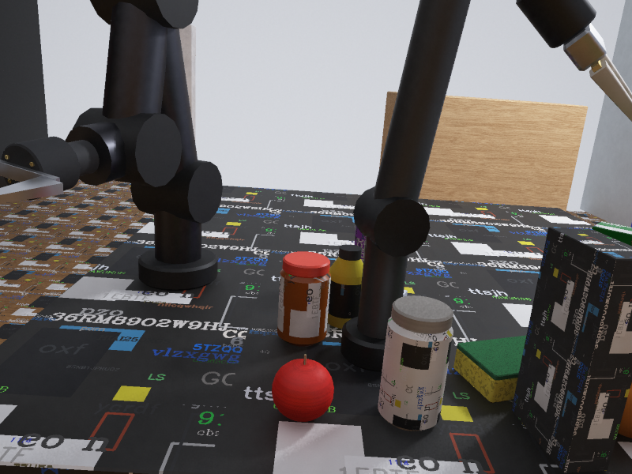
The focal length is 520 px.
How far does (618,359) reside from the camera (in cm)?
42.6

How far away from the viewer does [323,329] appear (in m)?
0.644

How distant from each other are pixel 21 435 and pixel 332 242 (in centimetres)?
70.3

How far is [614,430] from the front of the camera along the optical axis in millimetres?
448

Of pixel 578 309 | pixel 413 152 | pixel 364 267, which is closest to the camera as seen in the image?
pixel 578 309

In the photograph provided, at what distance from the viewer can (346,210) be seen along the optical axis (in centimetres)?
134.8

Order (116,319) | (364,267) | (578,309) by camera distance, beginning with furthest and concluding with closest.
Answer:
1. (116,319)
2. (364,267)
3. (578,309)

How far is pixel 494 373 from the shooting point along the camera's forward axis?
21.45 inches

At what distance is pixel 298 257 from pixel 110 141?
0.259 m

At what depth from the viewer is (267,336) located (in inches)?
25.94

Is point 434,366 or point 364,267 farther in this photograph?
point 364,267

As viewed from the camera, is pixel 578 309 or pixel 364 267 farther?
pixel 364 267

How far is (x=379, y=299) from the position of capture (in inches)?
23.08

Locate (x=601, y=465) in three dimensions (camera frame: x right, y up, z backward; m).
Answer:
(0.253, -0.202, -0.458)

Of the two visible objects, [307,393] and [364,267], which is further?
[364,267]

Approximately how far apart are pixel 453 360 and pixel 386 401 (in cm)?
16.8

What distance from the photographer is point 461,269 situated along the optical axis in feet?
3.148

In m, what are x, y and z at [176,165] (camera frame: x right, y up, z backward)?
(-0.187, 0.096, -0.696)

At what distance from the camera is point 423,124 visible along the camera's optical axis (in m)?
0.534

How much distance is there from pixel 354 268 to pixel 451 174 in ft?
4.945

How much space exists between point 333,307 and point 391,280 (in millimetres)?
136

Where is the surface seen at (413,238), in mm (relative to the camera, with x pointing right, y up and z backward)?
(105, -2, -559)

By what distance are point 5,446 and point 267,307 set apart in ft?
1.207
